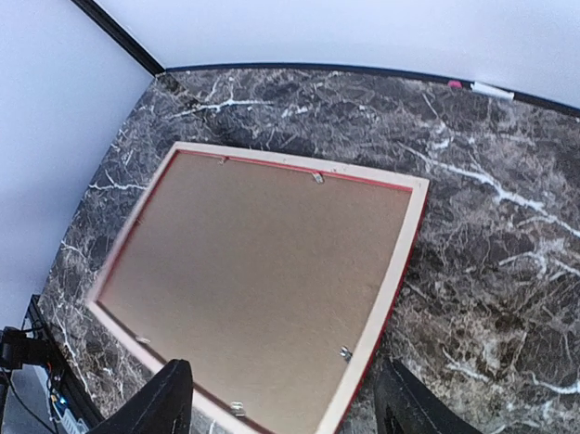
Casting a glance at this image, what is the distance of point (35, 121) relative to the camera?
0.560 m

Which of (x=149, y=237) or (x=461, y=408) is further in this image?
(x=149, y=237)

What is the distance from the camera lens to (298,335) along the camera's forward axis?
1.127ft

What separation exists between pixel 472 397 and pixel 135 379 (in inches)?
18.24

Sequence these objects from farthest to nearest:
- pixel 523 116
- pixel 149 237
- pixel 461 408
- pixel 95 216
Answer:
pixel 95 216 → pixel 149 237 → pixel 523 116 → pixel 461 408

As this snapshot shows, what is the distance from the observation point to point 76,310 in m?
0.538

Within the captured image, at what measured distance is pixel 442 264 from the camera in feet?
1.018

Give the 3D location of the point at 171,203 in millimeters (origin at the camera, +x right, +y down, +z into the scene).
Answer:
(-202, -23, 516)

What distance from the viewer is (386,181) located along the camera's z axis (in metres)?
0.363

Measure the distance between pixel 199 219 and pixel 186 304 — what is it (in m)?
0.131

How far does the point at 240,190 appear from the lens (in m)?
0.459

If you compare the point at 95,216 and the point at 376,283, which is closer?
the point at 376,283

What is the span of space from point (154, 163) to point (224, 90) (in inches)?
7.87

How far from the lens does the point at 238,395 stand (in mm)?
340

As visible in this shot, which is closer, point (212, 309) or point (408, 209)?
point (408, 209)

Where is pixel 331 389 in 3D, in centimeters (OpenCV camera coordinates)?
(4.5, 18.5, 30.4)

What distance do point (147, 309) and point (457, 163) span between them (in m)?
0.485

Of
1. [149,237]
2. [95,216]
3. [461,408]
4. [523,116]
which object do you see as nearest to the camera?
[461,408]

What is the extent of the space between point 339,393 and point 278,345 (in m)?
0.091

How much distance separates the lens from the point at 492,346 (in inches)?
10.09

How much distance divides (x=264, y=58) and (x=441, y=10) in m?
0.357

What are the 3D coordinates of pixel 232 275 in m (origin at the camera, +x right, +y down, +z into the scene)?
(-0.076, 0.078, 0.409)

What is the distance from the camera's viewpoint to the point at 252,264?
15.88 inches
